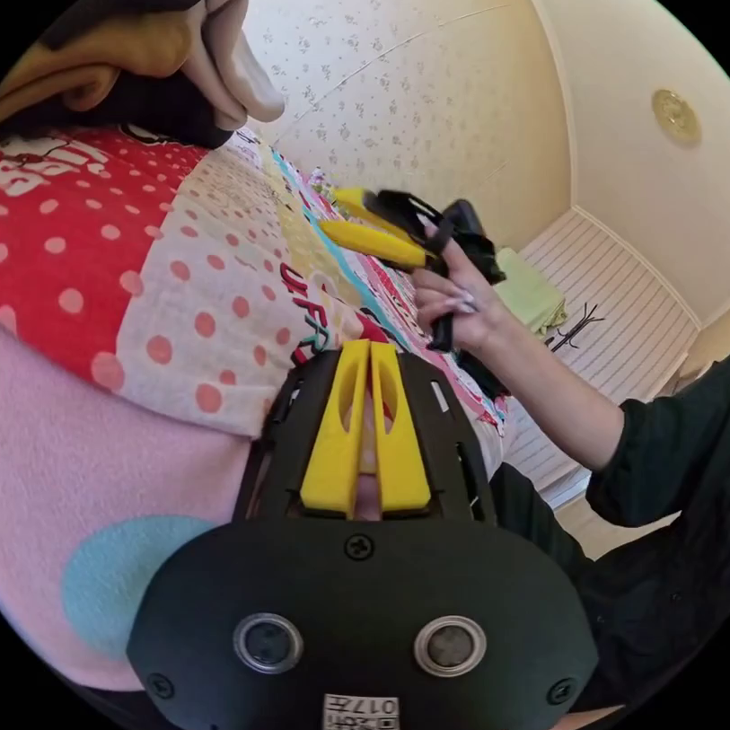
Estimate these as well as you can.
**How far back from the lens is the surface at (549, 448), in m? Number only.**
2.11

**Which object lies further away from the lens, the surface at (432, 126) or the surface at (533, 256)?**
surface at (533, 256)

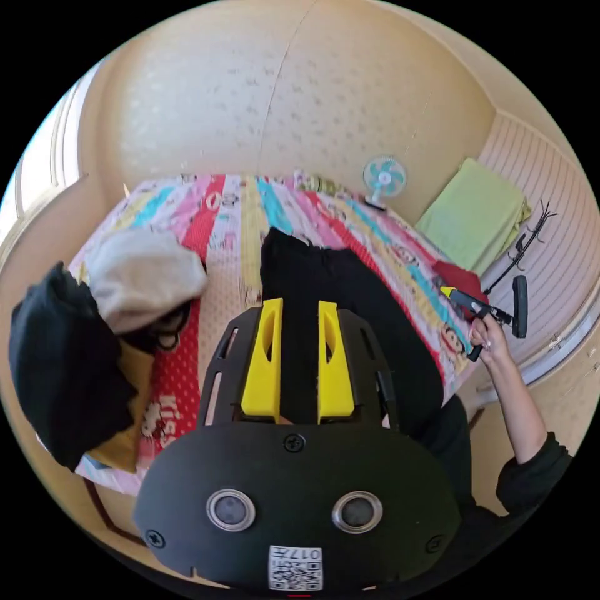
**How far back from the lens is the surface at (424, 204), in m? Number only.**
1.70

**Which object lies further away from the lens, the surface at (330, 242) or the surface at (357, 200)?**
surface at (357, 200)

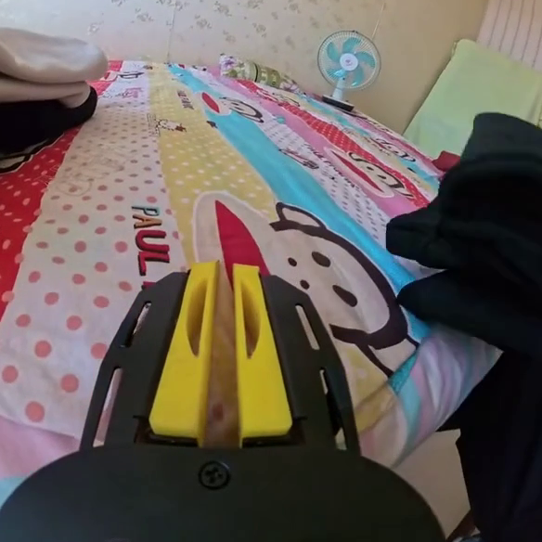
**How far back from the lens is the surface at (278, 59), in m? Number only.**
1.32

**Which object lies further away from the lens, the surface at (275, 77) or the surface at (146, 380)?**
surface at (275, 77)

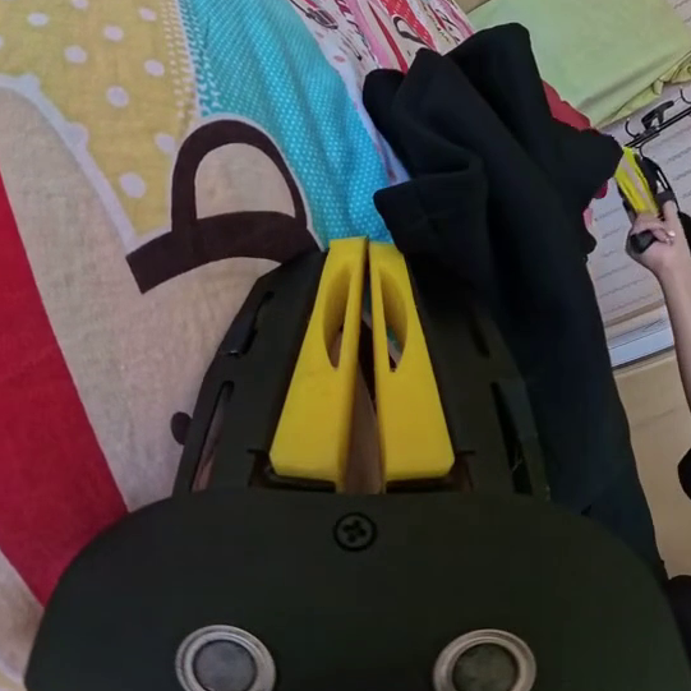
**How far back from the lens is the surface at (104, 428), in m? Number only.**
0.08

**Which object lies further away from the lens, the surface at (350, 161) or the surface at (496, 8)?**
surface at (496, 8)

